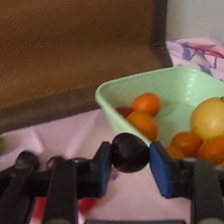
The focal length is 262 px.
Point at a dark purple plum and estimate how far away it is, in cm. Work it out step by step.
Pixel: (130, 153)
Opposite edges: (129, 133), (130, 172)
Size in the image = √((130 - 129)² + (172 - 133)²) = 39 px
Physical size ≈ 2.3 cm
Depth = focal length · physical size / size in the image = 262 · 2.3 / 39 = 15.5 cm
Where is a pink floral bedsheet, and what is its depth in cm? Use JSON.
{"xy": [66, 137], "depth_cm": 29.5}
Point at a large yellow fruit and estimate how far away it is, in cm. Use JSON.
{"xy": [214, 118], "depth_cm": 27.7}
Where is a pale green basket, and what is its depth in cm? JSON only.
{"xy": [185, 80], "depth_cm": 38.5}
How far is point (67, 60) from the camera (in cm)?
39.6
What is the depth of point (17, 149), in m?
0.264
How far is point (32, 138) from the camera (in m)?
0.284
